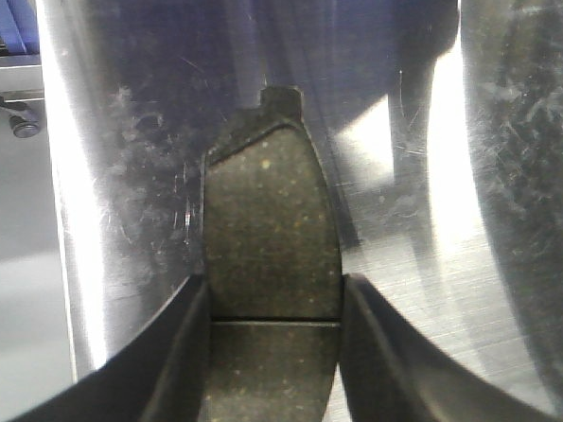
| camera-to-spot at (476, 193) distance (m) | 0.287 |
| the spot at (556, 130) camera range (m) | 0.309 |
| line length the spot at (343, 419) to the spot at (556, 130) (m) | 0.228 |
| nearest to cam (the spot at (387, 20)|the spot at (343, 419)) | spot at (343, 419) |
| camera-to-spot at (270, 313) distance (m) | 0.121 |
